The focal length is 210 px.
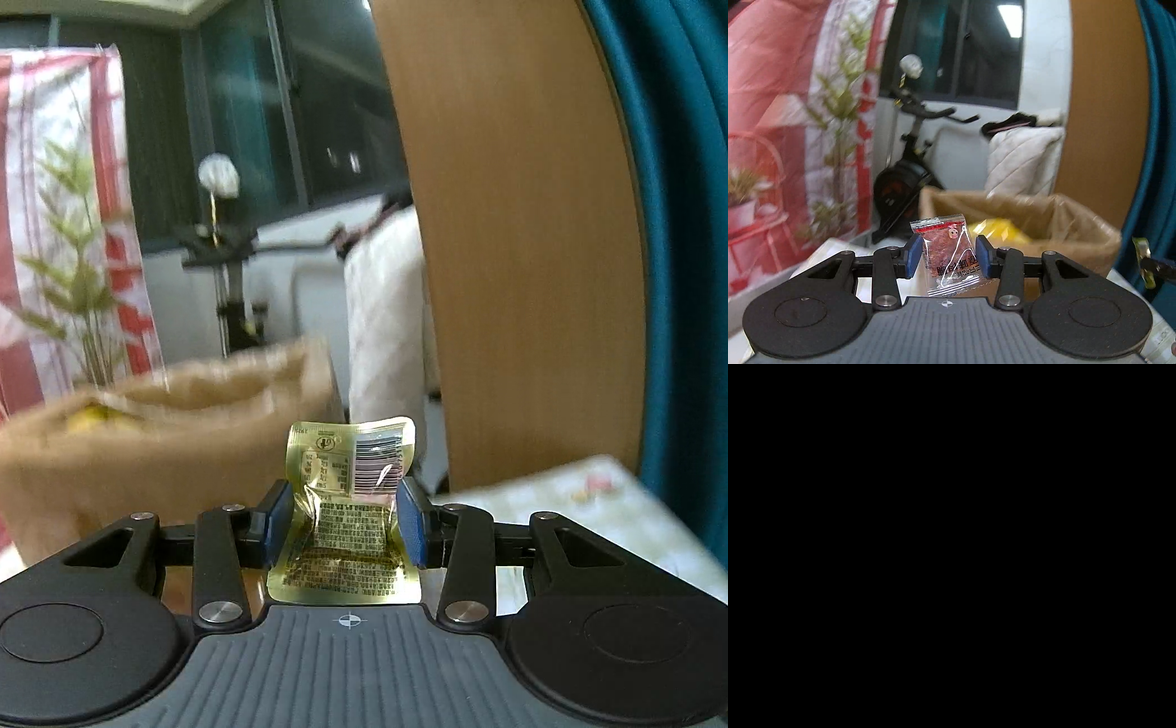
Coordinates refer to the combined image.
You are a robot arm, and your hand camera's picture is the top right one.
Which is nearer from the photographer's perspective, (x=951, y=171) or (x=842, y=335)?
(x=842, y=335)

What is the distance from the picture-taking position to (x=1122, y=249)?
1.855ft

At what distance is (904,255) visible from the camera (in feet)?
0.333

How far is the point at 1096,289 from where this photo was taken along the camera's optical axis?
2.09 inches

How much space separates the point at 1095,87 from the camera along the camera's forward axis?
1.859ft

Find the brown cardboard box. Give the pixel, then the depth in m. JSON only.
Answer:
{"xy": [1078, 224], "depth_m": 0.360}

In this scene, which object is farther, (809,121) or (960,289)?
(809,121)

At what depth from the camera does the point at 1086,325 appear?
0.039 metres

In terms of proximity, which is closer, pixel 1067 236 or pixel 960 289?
pixel 960 289

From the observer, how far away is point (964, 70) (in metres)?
1.523

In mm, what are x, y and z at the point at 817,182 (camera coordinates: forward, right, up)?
(809, -588, 7)

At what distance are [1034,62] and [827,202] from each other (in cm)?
150.9

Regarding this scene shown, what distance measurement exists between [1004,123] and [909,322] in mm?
1074

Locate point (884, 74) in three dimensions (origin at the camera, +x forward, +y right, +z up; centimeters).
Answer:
(157.4, -54.8, 94.0)

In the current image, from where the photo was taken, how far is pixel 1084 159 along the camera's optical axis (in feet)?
2.092

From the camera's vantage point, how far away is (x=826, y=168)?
841mm

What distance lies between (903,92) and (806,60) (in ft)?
2.309

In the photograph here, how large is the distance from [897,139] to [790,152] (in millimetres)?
970
